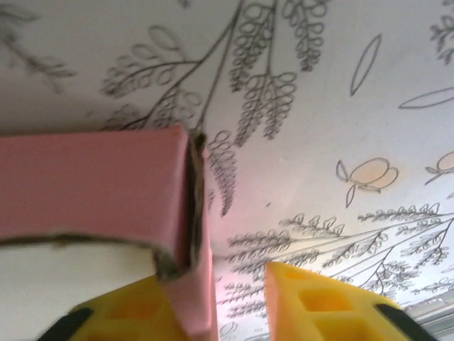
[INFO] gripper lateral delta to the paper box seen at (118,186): 2.0 cm left
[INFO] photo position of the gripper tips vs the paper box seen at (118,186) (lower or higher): lower
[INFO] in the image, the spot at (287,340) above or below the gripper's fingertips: below
